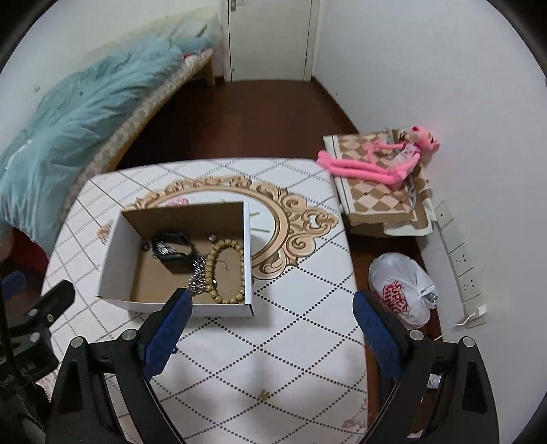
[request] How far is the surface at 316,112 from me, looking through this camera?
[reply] 142.7cm
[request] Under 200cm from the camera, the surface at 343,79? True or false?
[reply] True
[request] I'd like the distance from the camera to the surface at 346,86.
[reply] 117.7cm
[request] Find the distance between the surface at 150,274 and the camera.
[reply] 25.6cm
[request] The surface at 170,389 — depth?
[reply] 17.8cm
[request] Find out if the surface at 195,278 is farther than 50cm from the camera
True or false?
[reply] False
